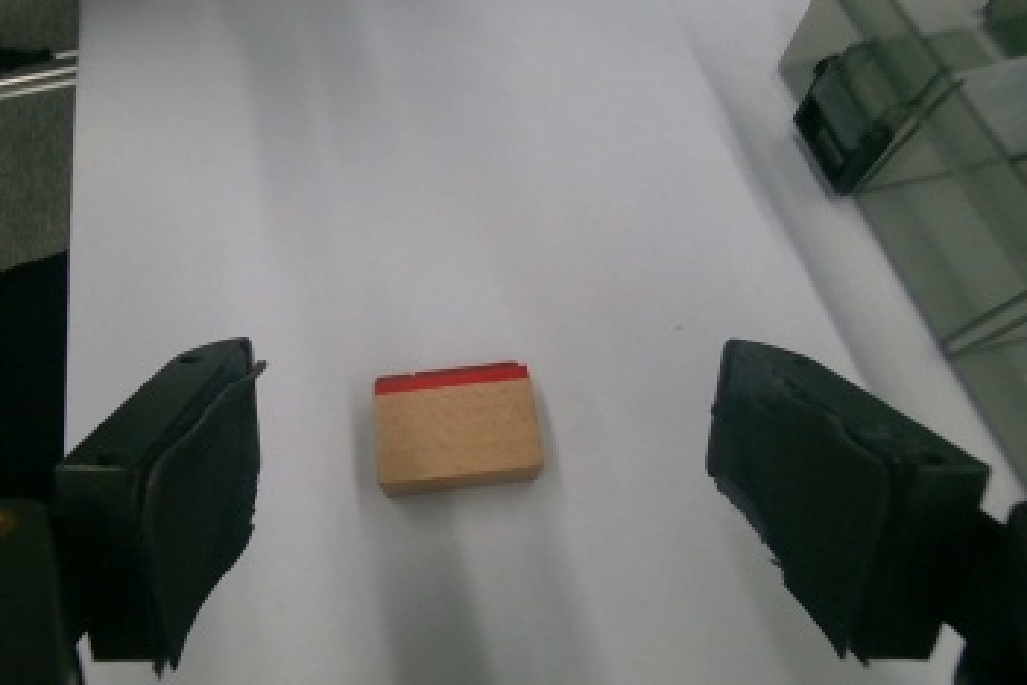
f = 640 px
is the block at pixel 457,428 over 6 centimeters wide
No
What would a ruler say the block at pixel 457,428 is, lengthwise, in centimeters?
3.5
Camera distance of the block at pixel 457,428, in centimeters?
13.7
